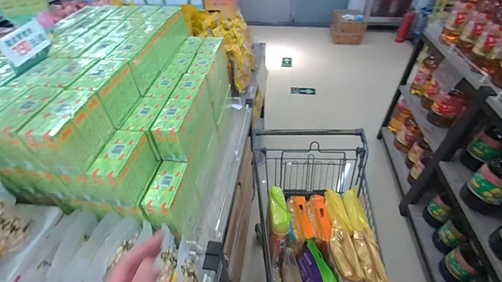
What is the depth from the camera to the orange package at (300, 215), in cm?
104.7
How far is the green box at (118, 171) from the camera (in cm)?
64.1
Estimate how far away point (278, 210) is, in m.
1.001
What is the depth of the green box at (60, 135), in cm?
56.8
